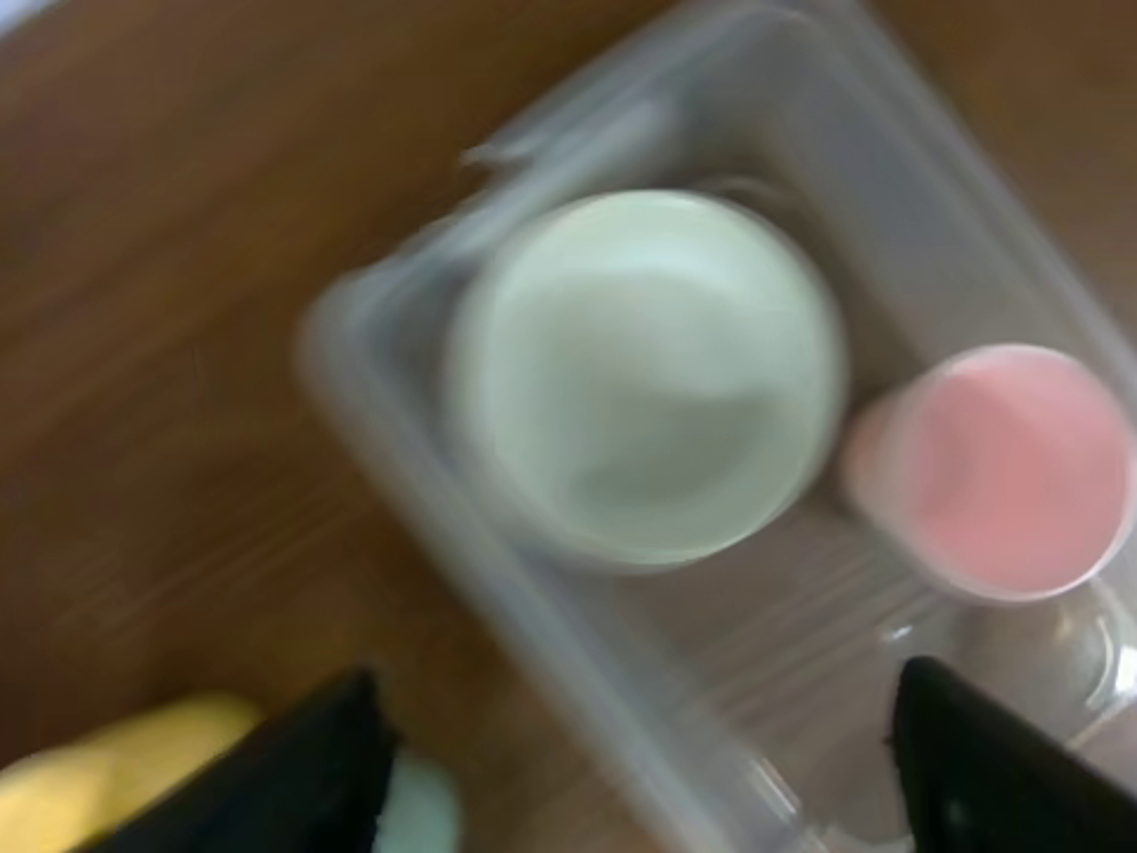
Input: Is the breadth of the white bowl at (650, 375) smaller than 10 inches?
Output: yes
Input: Is the breadth of the pink bowl at (991, 463) smaller than 7 inches?
Output: yes
Input: How far does the camera sit from the pink bowl at (991, 463)?
Output: The camera is 8.8 inches from the pink bowl at (991, 463).
